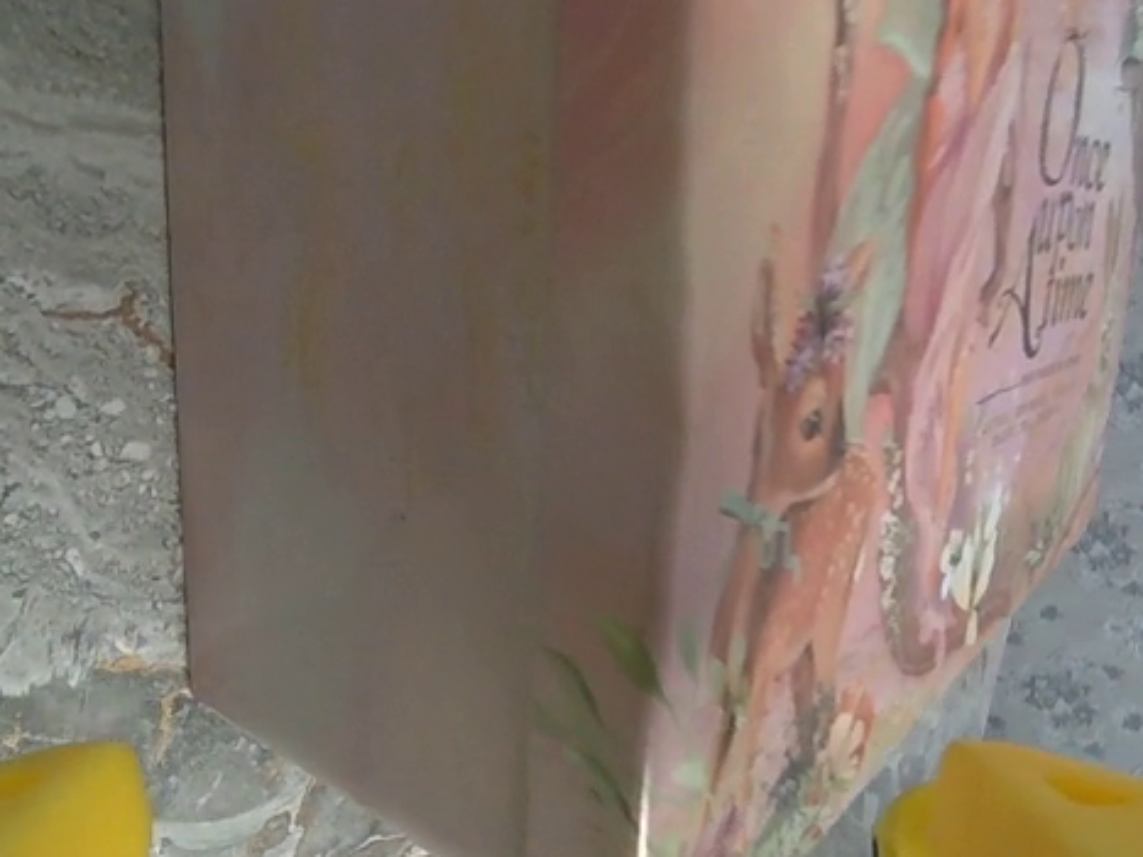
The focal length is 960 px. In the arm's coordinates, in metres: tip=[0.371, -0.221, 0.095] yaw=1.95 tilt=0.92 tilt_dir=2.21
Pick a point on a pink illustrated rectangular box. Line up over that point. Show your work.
Pink illustrated rectangular box: at (654, 206)
Where the gripper would land: (121, 596)
Gap right in the picture ≈ 0.007 m
Gap up in the picture ≈ 0.055 m
Picture right, in the arm's axes = (cos(yaw), sin(yaw)) = (cos(1.95), sin(1.95)) = (-0.370, 0.929)
Picture up, in the arm's axes = (-sin(yaw), cos(yaw)) = (-0.929, -0.370)
Move = gap right · picture right + gap up · picture up = 0.007 · (-0.370, 0.929) + 0.055 · (-0.929, -0.370) = (-0.054, -0.014) m
Goal = tip + move = (0.371, -0.221) + (-0.054, -0.014) = (0.317, -0.235) m
Distance to move = √((-0.054)² + (-0.014)²) = 0.056 m
Lined up before the move (within 0.02 m)? 0.056 ≥ 0.02, so no
